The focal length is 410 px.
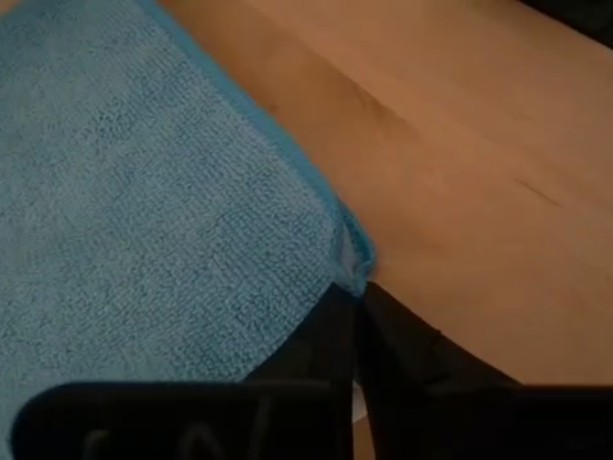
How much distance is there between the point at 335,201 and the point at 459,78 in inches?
2.29

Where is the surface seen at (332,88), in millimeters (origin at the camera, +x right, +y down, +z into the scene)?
(9, -49, 143)

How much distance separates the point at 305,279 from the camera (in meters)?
0.116

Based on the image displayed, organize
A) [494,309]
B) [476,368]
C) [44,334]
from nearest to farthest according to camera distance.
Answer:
1. [476,368]
2. [494,309]
3. [44,334]

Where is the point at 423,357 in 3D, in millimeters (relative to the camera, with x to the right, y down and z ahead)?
(19, 20, 65)

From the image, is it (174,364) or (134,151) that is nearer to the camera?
(174,364)

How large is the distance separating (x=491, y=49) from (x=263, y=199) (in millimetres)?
89

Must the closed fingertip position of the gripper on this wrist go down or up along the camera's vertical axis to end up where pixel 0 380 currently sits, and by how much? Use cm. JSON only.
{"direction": "down", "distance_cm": 2.7}

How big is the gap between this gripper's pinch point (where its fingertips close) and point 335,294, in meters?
0.016

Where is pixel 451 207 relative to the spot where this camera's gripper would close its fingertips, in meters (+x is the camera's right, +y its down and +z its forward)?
(0.027, -0.026, 0.008)

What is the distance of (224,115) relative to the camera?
14.4cm

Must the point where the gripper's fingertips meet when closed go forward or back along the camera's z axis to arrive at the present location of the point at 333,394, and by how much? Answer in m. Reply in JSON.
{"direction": "back", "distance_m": 0.074}

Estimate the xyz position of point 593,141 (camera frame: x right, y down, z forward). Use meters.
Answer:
(0.081, -0.025, 0.113)

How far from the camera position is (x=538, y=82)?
0.124 m

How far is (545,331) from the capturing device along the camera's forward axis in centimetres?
9.9

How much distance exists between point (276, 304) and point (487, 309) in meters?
0.056

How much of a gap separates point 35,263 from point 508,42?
176mm

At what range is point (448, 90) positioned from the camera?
5.17 inches

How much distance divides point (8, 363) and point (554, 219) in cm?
17.0

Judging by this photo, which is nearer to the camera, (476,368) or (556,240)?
(476,368)

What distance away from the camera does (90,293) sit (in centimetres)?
13.5

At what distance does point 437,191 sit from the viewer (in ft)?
0.393

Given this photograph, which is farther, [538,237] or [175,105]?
[175,105]

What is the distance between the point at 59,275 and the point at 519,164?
0.150 m

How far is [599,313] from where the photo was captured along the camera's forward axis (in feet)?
0.320

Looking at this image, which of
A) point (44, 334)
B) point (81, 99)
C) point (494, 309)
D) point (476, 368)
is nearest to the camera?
point (476, 368)

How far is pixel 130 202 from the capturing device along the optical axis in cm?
14.2
